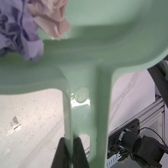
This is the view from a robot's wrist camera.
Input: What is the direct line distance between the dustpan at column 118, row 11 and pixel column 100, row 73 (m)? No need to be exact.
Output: Roughly 0.04 metres.
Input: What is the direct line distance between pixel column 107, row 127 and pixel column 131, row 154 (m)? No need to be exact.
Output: Roughly 0.48 metres.
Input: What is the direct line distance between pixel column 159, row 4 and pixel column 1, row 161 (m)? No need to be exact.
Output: Roughly 0.39 metres.
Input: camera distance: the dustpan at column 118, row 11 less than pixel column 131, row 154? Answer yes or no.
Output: Yes.
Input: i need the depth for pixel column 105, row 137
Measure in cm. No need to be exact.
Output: Roughly 9 centimetres.
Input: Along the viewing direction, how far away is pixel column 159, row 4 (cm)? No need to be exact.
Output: Roughly 8 centimetres.
